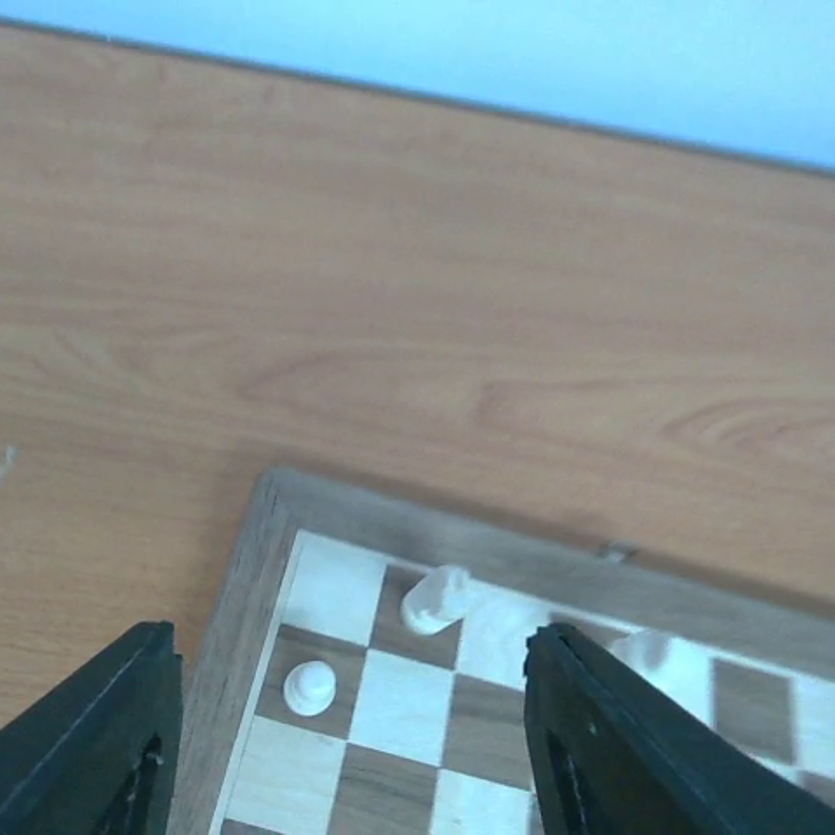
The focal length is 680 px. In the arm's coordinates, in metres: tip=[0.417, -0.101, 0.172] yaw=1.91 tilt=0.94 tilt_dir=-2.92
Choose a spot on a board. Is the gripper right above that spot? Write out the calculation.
Board: pixel (414, 748)
Where the gripper would land: (285, 736)
Gap right in the picture ≈ 0.041 m
Gap up in the picture ≈ -0.003 m
Picture right, in the arm's axes = (cos(yaw), sin(yaw)) = (cos(1.91), sin(1.91)) = (-0.333, 0.943)
Picture up, in the arm's axes = (-sin(yaw), cos(yaw)) = (-0.943, -0.333)
Move = gap right × picture right + gap up × picture up = 0.041 × (-0.333, 0.943) + (-0.003) × (-0.943, -0.333) = (-0.011, 0.040) m
New position = tip + move = (0.417, -0.101) + (-0.011, 0.040) = (0.406, -0.061) m
Distance to move = √((-0.011)² + 0.040²) = 0.041 m
Lined up (within 0.02 m)? 0.041 ≥ 0.02, so no
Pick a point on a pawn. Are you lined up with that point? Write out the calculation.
Pawn: pixel (310, 682)
Where the gripper would land: (285, 736)
Gap right in the picture ≈ 0.006 m
Gap up in the picture ≈ 0.014 m
Picture right, in the arm's axes = (cos(yaw), sin(yaw)) = (cos(1.91), sin(1.91)) = (-0.333, 0.943)
Picture up, in the arm's axes = (-sin(yaw), cos(yaw)) = (-0.943, -0.333)
Move = gap right × picture right + gap up × picture up = 0.006 × (-0.333, 0.943) + 0.014 × (-0.943, -0.333) = (-0.015, 0.001) m
New position = tip + move = (0.417, -0.101) + (-0.015, 0.001) = (0.402, -0.100) m
Distance to move = √((-0.015)² + 0.001²) = 0.015 m
Lined up (within 0.02 m)? 0.015 < 0.02, so yes
